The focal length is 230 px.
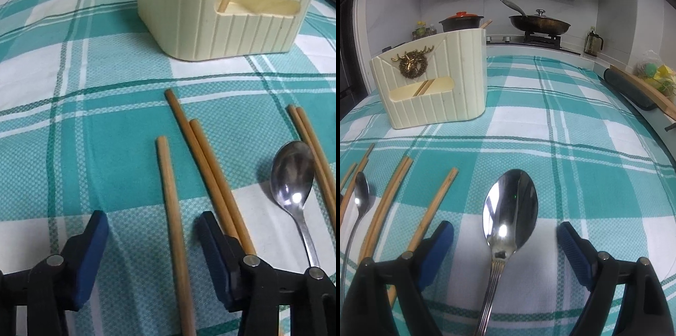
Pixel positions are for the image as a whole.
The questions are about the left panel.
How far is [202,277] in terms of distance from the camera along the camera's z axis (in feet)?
0.361

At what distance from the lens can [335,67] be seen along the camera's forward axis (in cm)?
20.2

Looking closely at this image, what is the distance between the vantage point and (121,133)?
145 millimetres

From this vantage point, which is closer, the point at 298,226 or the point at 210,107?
the point at 298,226

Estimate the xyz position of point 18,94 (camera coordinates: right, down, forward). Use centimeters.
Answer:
(-12.9, -6.3, 15.8)

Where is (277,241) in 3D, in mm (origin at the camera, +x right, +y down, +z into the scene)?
(65, 43, 119)

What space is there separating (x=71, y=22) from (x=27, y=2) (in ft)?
0.583

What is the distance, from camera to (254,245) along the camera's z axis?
0.118 meters

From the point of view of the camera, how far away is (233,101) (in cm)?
16.2

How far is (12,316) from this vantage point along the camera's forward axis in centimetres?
5.4

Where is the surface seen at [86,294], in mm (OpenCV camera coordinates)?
(-30, 48, 72)

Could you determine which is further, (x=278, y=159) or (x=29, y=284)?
(x=278, y=159)

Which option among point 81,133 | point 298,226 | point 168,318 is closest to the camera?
point 168,318

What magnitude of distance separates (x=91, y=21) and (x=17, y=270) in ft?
0.832

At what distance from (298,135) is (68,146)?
165 mm

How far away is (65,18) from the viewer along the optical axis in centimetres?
21.6

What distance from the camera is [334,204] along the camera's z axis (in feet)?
0.408

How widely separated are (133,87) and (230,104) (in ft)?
0.243

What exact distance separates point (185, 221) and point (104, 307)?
65 millimetres

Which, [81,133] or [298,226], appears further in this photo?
[81,133]

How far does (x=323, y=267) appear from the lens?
10.9cm

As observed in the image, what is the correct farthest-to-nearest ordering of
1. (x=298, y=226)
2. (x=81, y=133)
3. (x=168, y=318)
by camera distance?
1. (x=81, y=133)
2. (x=298, y=226)
3. (x=168, y=318)

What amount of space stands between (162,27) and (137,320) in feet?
0.690
